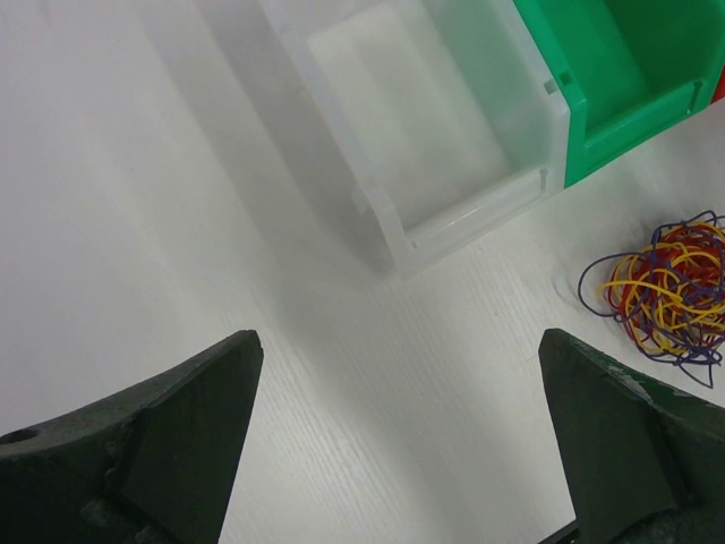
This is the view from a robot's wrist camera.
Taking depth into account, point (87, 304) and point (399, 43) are 26.2cm apart.
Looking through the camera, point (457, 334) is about 33.1cm away.
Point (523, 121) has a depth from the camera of 28.8cm.
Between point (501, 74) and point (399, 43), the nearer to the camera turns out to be point (501, 74).
